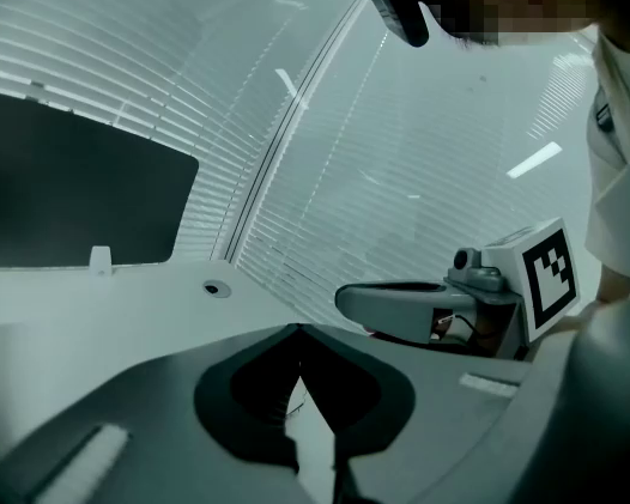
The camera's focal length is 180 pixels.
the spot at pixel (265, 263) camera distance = 0.54 m
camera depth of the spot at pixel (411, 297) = 0.12 m
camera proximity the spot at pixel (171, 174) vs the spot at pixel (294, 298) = the spot at pixel (171, 174)
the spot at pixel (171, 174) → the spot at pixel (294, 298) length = 0.42 m
